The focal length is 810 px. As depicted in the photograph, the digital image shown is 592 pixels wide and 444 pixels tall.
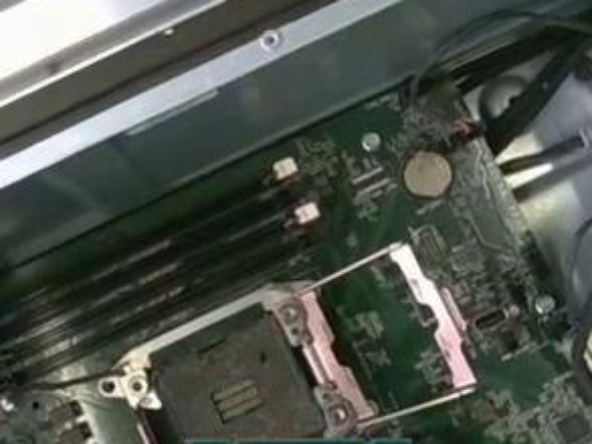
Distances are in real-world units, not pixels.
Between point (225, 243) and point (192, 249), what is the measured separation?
0.014 meters

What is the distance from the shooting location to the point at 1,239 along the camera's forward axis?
0.303 meters

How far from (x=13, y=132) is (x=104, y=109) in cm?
2.3

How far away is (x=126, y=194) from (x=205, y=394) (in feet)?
0.294

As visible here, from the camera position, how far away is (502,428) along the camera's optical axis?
33.8 centimetres

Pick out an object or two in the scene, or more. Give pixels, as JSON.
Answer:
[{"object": "cpu cover", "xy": [423, 331]}]

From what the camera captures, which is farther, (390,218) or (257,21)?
(390,218)

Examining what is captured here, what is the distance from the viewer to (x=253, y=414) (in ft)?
1.087

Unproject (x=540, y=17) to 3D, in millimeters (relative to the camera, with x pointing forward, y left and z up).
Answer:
(330, -98, 83)

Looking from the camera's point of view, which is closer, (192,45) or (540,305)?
(192,45)

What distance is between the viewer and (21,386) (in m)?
0.331

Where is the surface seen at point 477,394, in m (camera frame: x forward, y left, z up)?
(0.339, -0.076, -0.073)

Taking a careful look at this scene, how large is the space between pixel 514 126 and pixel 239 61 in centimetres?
19.6

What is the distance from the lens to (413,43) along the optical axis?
290mm

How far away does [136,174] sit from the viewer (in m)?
0.291

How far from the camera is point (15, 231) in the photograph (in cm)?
30.2

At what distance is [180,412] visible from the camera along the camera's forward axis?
33.0 cm
